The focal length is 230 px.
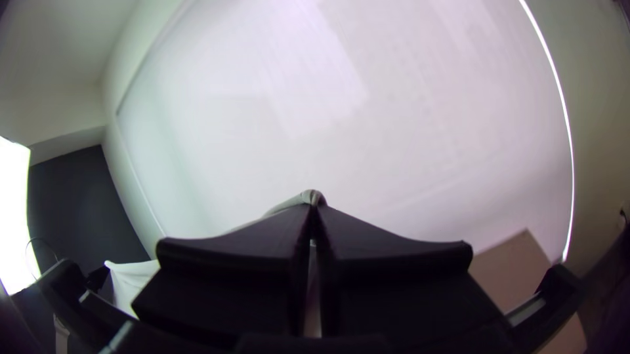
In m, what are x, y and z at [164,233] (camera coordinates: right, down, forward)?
(-0.886, 0.500, 1.055)

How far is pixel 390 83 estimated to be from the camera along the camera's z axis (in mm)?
522

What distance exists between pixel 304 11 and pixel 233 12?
0.852 feet

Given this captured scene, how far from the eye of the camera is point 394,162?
0.559m

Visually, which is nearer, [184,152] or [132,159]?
[184,152]

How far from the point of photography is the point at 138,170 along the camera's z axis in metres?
1.018

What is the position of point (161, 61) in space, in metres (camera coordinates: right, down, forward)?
(-0.666, -0.385, 0.769)

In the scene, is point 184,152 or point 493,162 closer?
point 493,162

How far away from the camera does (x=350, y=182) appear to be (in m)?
0.610

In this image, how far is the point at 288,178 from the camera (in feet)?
2.210

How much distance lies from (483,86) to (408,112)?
0.224m

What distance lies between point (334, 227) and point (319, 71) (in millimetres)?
559

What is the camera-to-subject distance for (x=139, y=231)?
1.238 metres

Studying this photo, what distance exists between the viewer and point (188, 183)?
853 millimetres

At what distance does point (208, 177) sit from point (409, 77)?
2.498ft

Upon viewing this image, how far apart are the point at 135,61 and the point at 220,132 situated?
0.754 m

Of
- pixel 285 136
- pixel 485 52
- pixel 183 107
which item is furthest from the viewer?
pixel 183 107

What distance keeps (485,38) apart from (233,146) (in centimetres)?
83.2

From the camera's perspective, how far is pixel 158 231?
42.74 inches

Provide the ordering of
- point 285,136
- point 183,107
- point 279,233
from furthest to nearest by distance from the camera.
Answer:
1. point 183,107
2. point 285,136
3. point 279,233

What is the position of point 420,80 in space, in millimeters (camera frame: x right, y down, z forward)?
(262, -170, 495)

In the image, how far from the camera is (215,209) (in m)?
0.819

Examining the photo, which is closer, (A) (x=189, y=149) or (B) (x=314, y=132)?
(B) (x=314, y=132)
